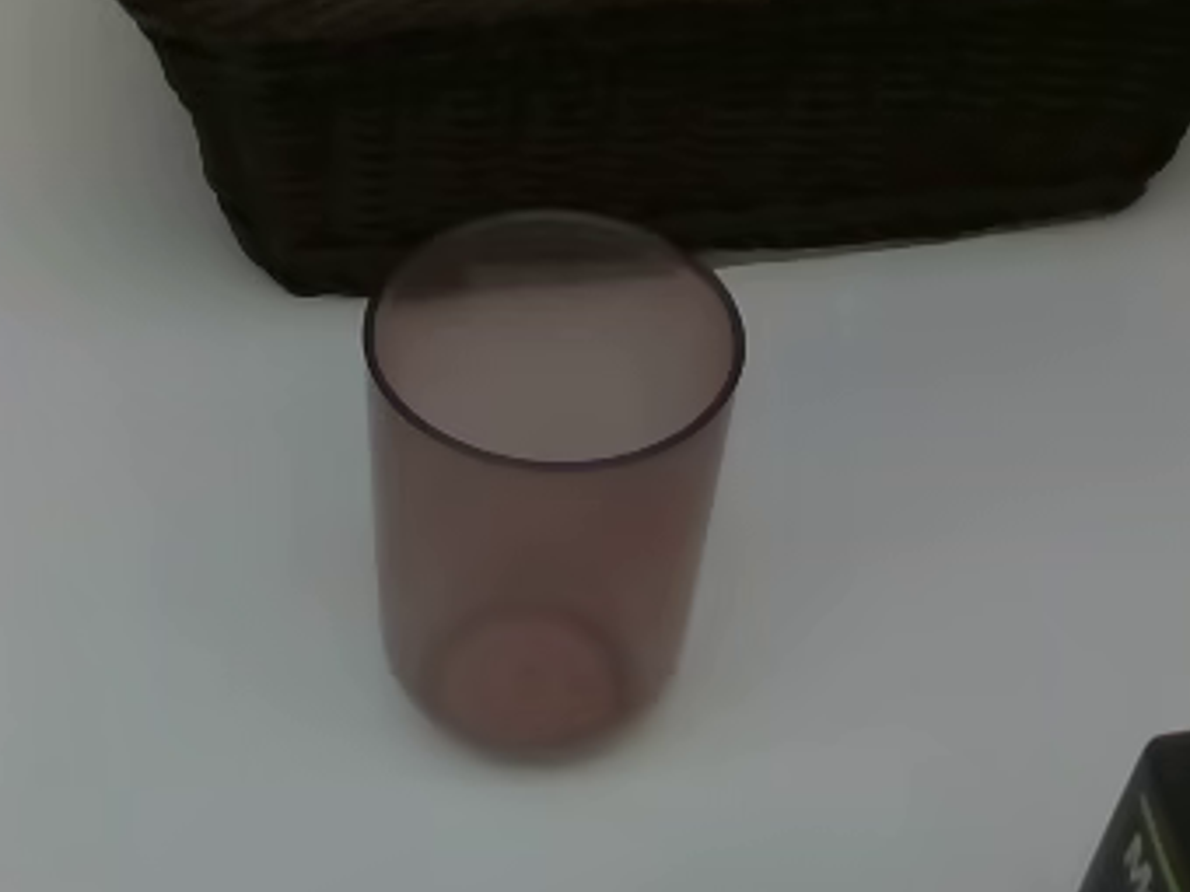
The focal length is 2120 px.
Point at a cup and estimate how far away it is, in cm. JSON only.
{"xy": [547, 470], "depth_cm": 35.0}
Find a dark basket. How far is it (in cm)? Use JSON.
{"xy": [715, 71], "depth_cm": 47.1}
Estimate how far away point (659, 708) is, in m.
0.441
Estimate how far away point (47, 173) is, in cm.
54.7
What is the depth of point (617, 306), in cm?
39.3
